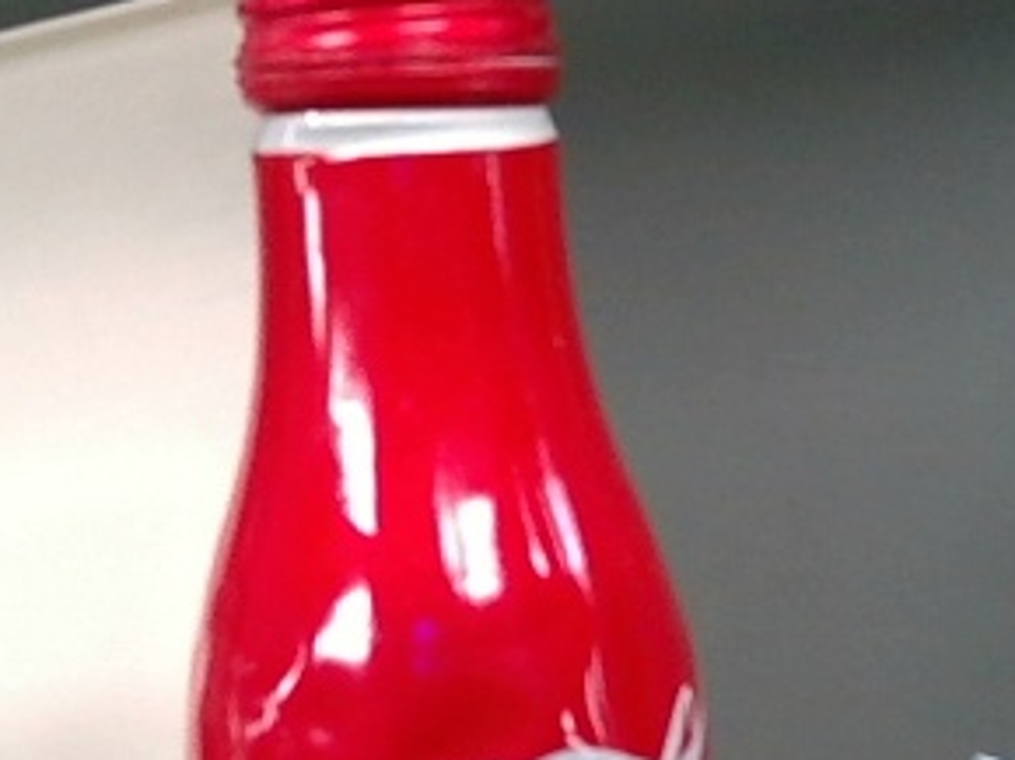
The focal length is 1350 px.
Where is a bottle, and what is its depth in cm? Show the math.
Position in the image: (449, 712)
Edge pixels: (215, 586), (670, 586)
Size in pixels = 670 − 215 = 455 px
True size ≈ 4.1 cm
Depth = focal length × true size ÷ size in pixels = 1350 × 4.1 ÷ 455 = 12.2 cm
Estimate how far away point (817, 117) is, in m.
0.412
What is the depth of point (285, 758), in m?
0.114
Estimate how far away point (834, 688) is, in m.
0.422
